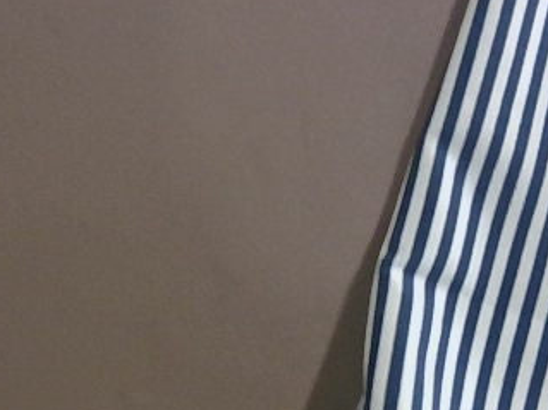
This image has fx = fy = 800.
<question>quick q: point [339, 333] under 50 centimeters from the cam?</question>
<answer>Yep.</answer>
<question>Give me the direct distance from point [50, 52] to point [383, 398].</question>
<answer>12.2 centimeters.</answer>
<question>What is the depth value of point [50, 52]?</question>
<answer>21.0 centimeters.</answer>
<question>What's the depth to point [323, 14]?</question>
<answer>21.3 centimeters.</answer>
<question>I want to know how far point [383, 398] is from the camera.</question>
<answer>19.1 centimeters.</answer>
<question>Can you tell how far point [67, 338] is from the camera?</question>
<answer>20.1 centimeters.</answer>
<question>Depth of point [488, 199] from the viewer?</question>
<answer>20.6 centimeters.</answer>
